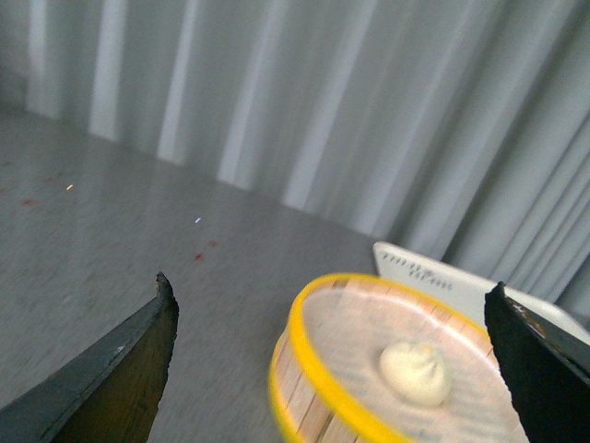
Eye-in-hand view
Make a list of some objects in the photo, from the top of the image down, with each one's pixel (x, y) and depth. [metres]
- cream dumpling-shaped object: [417, 372], 0.287 m
- round wooden drum: [326, 384], 0.225 m

